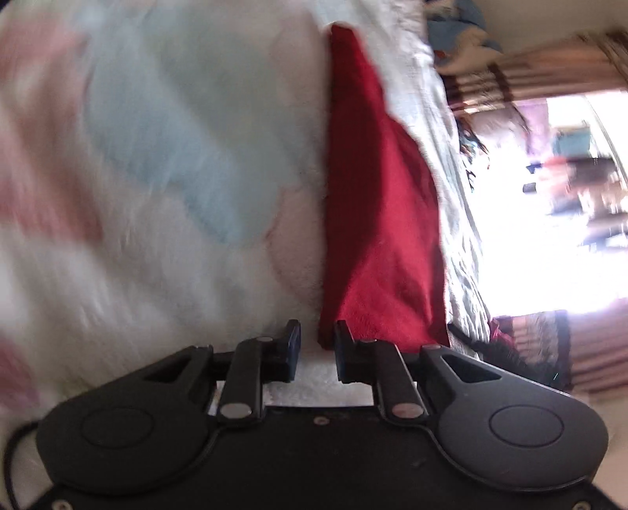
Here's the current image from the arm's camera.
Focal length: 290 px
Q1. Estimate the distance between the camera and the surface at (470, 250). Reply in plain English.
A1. In this image, the depth of the surface at (470, 250) is roughly 73.5 centimeters.

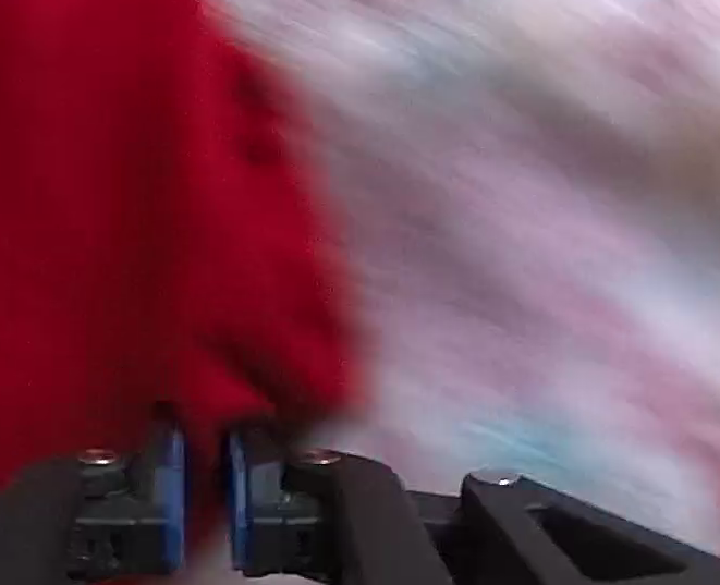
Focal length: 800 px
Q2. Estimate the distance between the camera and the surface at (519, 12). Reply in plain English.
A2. In this image, the depth of the surface at (519, 12) is roughly 13.9 centimeters.

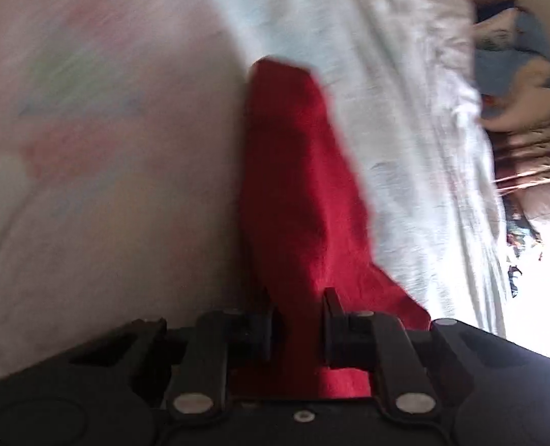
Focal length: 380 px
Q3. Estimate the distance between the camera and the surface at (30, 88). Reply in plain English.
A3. In this image, the depth of the surface at (30, 88) is roughly 9.9 centimeters.

